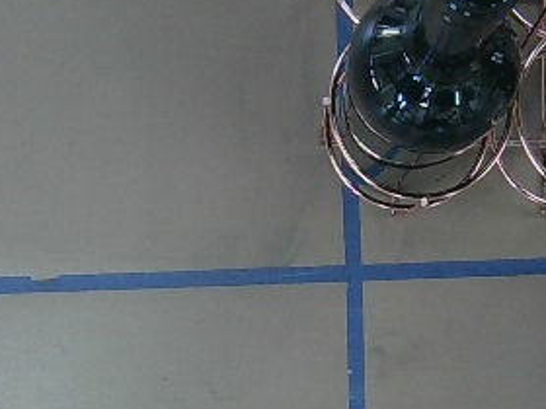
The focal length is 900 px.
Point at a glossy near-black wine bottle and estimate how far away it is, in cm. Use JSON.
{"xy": [433, 51], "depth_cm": 33.0}
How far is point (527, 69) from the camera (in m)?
0.520
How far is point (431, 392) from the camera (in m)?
0.538
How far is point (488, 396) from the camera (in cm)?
53.9
